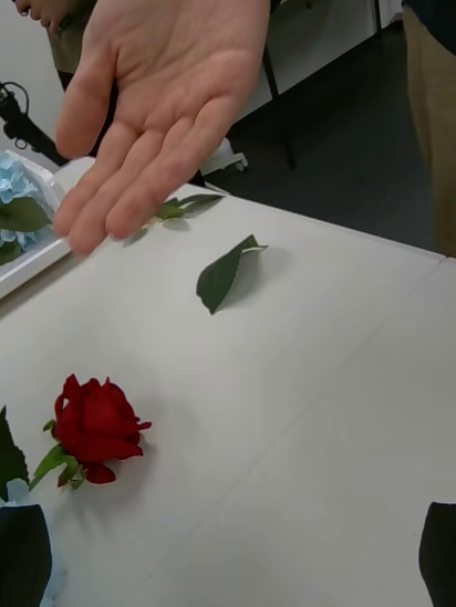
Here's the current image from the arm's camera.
Is pixel (391,421) more remote from the camera than pixel (418,215)? (Y/N) N
Which is closest to the camera between pixel (200,4) and pixel (346,154)? pixel (200,4)
Estimate the true distance between pixel (418,215) and pixel (346,154). [centimeters] Round it. 64 centimeters
Tell me by how much pixel (220,537) is farther from the camera than pixel (402,583). [centimeters] Round it. 5 centimeters
Let me know the depth of pixel (30,473). [centimeters] Round it. 39 centimeters
